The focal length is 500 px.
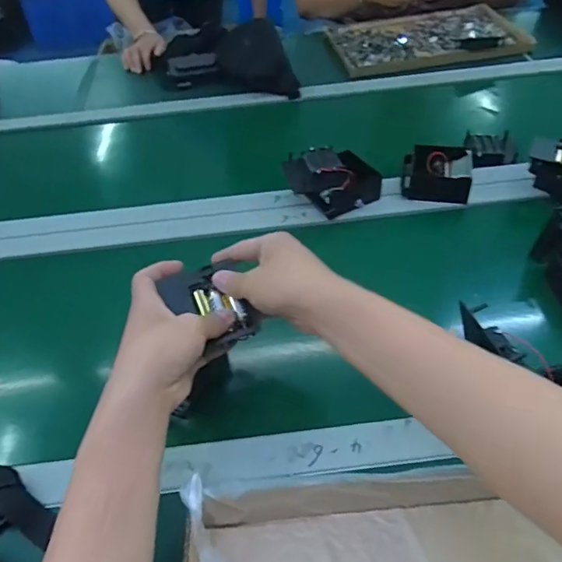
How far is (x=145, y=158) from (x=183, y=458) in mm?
1502

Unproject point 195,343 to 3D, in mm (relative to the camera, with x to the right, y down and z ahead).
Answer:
(-68, 50, 398)

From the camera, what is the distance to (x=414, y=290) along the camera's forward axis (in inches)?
28.63

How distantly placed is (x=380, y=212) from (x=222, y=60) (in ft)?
1.852

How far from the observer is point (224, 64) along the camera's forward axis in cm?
103.2

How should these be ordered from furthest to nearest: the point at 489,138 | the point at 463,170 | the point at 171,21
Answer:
the point at 171,21, the point at 489,138, the point at 463,170

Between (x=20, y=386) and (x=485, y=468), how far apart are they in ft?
5.498

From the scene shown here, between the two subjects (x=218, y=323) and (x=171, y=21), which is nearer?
(x=218, y=323)

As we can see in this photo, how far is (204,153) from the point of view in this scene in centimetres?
162.9

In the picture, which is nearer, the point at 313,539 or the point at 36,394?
the point at 313,539

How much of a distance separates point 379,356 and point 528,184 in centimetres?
47.0

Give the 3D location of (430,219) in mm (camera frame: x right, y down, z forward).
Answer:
(208, -86, 696)

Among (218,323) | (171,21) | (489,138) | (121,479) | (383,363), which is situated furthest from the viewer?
(171,21)

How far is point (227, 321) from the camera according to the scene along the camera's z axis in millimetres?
443

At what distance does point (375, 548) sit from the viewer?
0.384 meters

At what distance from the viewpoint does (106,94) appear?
1.124m

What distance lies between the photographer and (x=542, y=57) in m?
1.046

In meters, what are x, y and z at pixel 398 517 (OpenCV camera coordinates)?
(0.094, 0.189, 0.401)

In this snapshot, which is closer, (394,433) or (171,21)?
(394,433)

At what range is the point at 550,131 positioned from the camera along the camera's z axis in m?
1.059

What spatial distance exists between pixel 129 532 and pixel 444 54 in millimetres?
1080

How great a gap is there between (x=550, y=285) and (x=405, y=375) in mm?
306

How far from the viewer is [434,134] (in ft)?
4.038
